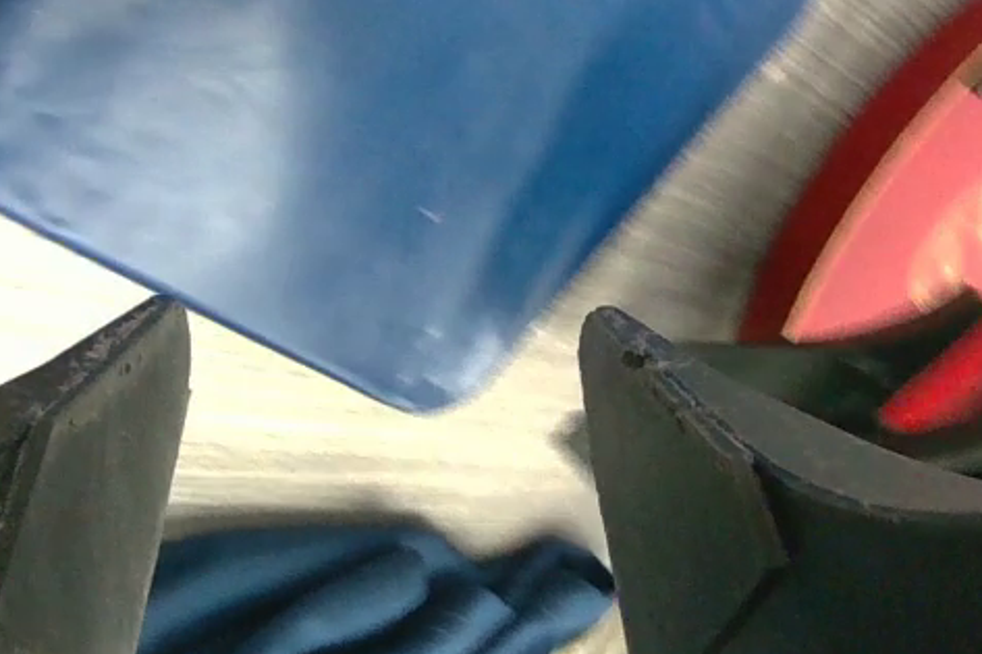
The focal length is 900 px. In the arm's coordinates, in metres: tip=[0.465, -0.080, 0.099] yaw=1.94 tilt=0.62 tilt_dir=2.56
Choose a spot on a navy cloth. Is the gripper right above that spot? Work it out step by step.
Navy cloth: at (314, 613)
Spot straight below the gripper: (226, 153)
Offset right in the picture ≈ 0.006 m
Offset up in the picture ≈ -0.149 m
Picture right, in the arm's axes = (cos(yaw), sin(yaw)) = (cos(1.94), sin(1.94)) = (-0.361, 0.933)
Picture up, in the arm's axes = (-sin(yaw), cos(yaw)) = (-0.933, -0.361)
Move = offset right * picture right + offset up * picture up = 0.006 * (-0.361, 0.933) + (-0.149) * (-0.933, -0.361) = (0.137, 0.059) m
Target = tip + move = (0.465, -0.080) + (0.137, 0.059) = (0.602, -0.021) m
Length of the move = sqrt(0.137^2 + 0.059^2) = 0.149 m
Lined up (within 0.02 m)? 0.149 >= 0.02, so no
